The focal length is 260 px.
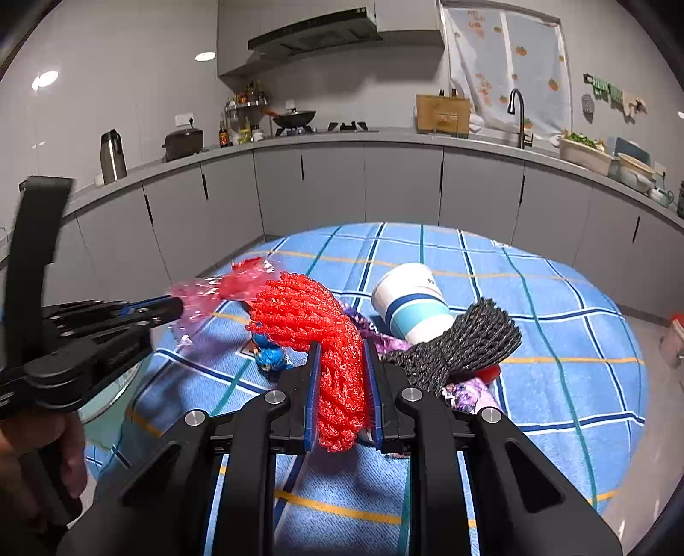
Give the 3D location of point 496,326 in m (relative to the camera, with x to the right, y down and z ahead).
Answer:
(0.114, 0.033, 0.163)

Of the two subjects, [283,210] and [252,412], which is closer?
[252,412]

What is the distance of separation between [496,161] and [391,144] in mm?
543

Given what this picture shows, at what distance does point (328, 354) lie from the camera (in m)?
0.11

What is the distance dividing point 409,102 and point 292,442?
1985mm

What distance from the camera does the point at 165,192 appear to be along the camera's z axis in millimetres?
1117

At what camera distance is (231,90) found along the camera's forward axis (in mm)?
1769

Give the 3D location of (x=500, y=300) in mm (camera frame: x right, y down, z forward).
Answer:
(210, 25, 297)

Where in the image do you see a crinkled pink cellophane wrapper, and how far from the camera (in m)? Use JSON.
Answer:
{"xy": [214, 291], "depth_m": 0.202}

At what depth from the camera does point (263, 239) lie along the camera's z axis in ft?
6.42

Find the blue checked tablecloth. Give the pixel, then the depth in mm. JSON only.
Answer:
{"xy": [556, 342], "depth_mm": 216}

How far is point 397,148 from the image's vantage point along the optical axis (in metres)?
1.22

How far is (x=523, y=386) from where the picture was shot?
0.18 m

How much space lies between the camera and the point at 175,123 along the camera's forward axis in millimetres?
1442

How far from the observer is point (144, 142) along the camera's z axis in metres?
1.28

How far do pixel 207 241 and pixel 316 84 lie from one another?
1.47 metres

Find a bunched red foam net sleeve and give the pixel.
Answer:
(338, 364)

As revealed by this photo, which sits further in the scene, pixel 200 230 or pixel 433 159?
pixel 200 230

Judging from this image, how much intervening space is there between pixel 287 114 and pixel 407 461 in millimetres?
1919

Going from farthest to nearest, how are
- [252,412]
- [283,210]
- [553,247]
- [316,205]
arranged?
1. [283,210]
2. [316,205]
3. [553,247]
4. [252,412]
